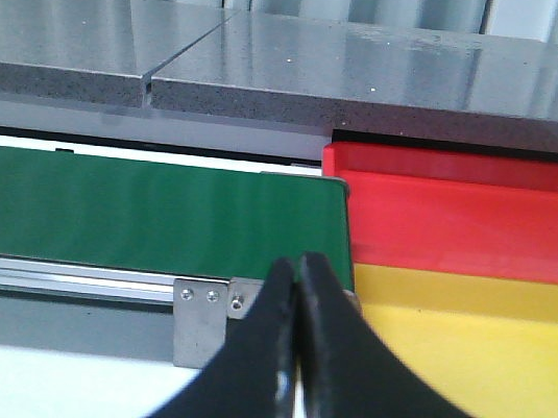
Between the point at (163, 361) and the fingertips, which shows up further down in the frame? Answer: the point at (163, 361)
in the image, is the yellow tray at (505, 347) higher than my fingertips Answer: no
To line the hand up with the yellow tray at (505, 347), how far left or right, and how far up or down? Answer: 5.8 inches right; 7.4 inches down
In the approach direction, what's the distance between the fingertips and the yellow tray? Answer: 8.0 inches
